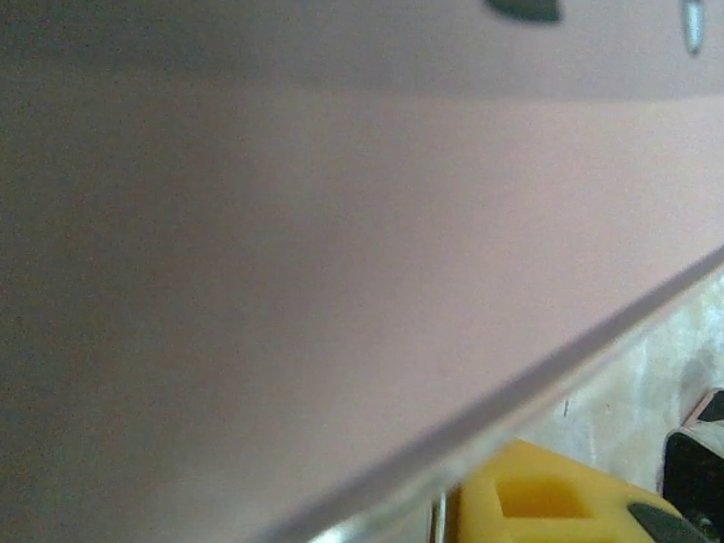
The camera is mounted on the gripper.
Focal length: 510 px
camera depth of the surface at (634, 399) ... 0.251 m
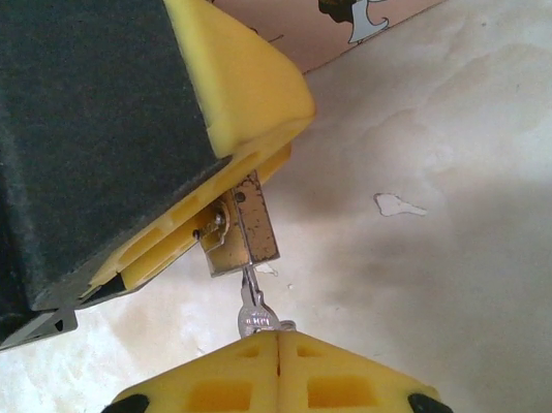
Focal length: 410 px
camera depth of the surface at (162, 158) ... 0.067 m
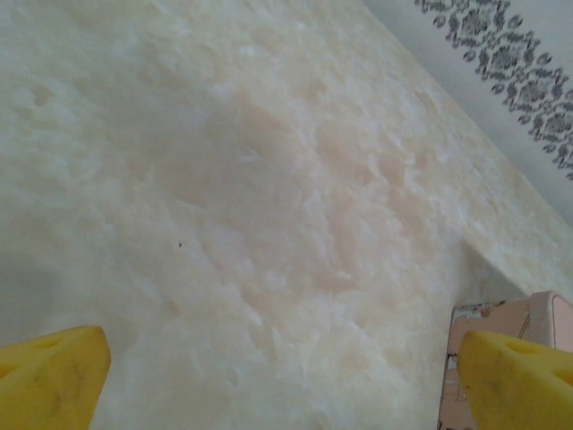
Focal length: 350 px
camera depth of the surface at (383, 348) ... 0.278 m
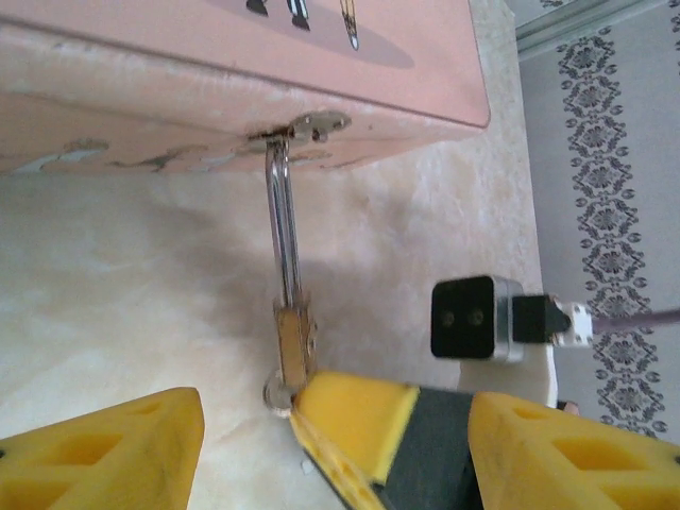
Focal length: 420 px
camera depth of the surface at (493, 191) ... 0.448 m
